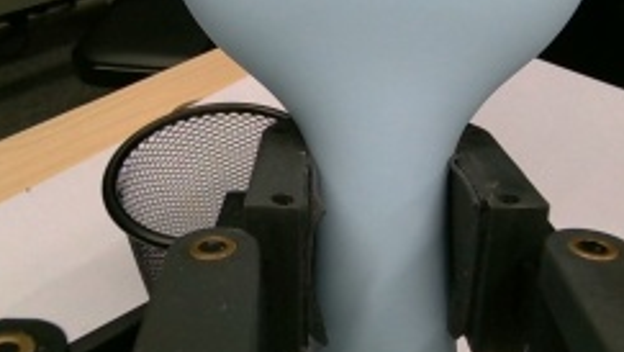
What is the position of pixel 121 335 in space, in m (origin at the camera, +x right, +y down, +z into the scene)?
(-0.025, 0.021, 0.074)

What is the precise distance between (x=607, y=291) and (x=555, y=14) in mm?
50

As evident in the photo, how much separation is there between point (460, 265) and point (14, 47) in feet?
7.027

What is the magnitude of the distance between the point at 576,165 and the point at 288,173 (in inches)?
13.72

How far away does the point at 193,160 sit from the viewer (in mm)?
269

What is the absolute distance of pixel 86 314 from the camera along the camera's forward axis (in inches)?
11.51

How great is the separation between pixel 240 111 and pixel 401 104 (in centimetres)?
17.3

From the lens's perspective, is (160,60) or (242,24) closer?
(242,24)

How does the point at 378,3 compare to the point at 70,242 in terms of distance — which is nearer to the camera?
the point at 378,3

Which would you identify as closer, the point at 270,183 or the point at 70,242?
the point at 270,183

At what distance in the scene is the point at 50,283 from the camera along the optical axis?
0.308 metres

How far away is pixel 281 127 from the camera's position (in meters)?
0.116

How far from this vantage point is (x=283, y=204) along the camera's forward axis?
3.25 inches

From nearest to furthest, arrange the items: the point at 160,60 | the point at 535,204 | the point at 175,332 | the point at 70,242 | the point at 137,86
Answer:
the point at 175,332, the point at 535,204, the point at 70,242, the point at 137,86, the point at 160,60

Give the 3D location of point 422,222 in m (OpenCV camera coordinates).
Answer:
(0.019, 0.008, 0.097)

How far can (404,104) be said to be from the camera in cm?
9.4

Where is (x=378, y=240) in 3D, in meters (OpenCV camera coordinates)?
(0.012, 0.011, 0.097)

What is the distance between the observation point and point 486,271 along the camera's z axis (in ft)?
0.280

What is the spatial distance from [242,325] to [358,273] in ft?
0.130

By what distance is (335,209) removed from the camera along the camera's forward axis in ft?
0.324

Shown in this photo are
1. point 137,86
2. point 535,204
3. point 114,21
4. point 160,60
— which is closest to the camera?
point 535,204

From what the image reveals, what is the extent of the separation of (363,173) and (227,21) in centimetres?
3.5

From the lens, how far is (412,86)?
9.3cm
